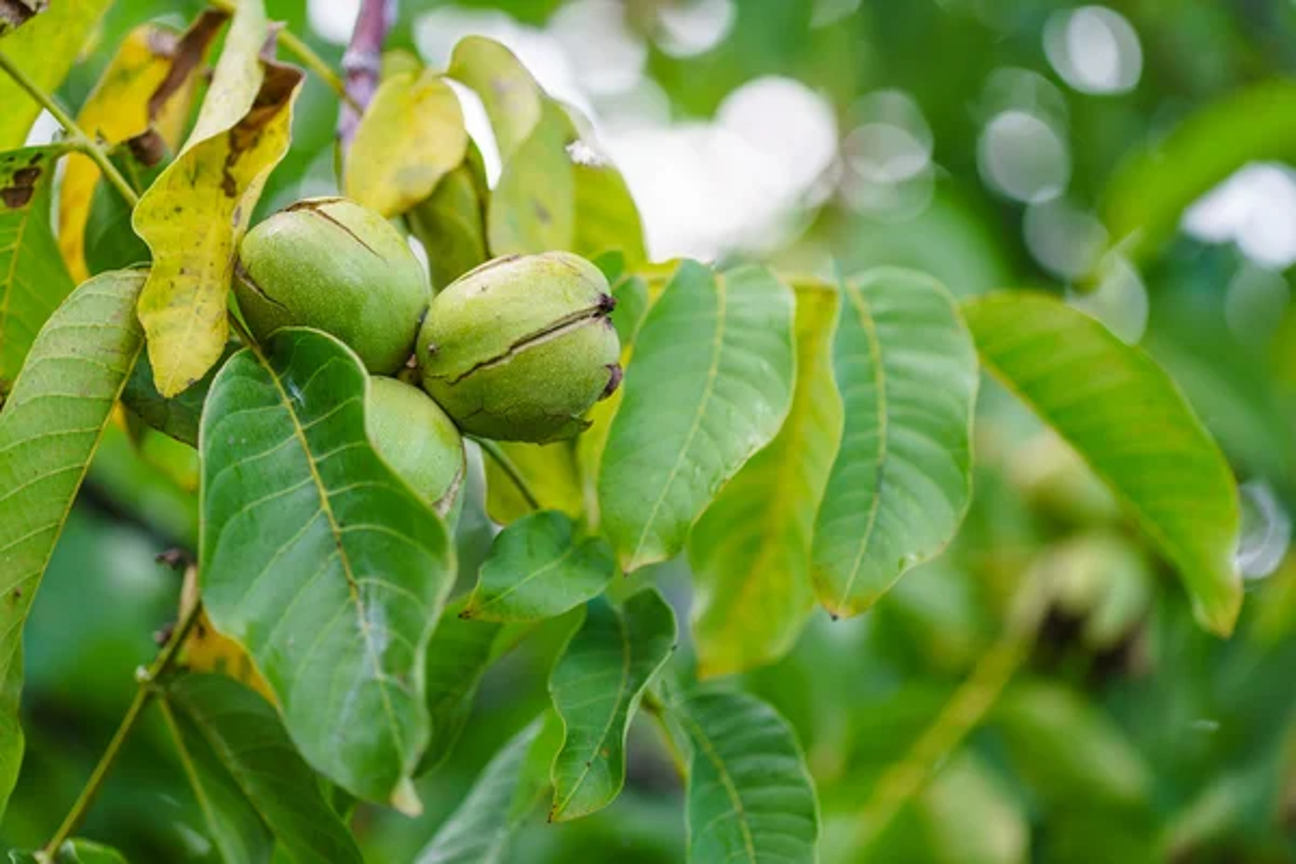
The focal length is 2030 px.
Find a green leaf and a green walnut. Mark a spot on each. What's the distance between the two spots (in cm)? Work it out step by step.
Green leaf: at (320, 558), depth ≈ 41.0 cm
Green walnut: at (521, 346), depth ≈ 45.1 cm
Offset in the image plane ≈ 5.9 cm
Depth offset = 45.1 - 41.0 = 4.1 cm
Total distance = √(offset in the image plane² + depth offset²) = √(5.9² + 4.1²) = 7.2 cm
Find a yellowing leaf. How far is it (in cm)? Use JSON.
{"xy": [772, 517], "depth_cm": 56.6}
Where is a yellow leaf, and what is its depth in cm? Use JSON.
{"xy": [130, 115], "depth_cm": 54.0}
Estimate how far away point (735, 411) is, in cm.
48.5
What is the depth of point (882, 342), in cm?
52.6
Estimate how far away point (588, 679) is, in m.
0.47
